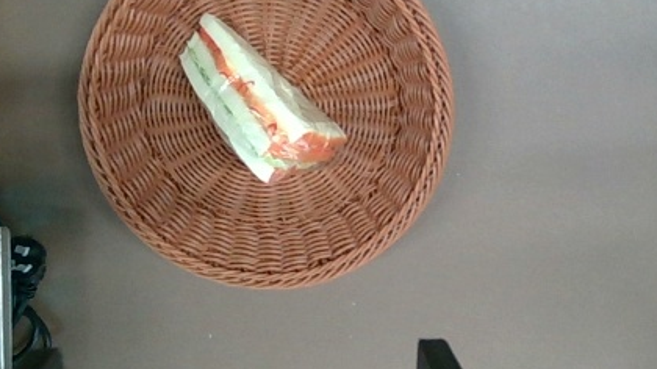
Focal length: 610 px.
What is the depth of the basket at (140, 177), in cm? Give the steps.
Real size ≈ 28.9 cm
Edges: (78, 104), (452, 104)
Size in the image = 452 - 78 = 374 px
Distance = focal length * real size / size in the image = 610 * 28.9 / 374 = 47.1 cm
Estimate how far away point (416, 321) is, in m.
0.578
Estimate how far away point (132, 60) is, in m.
0.489
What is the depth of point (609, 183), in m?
0.550
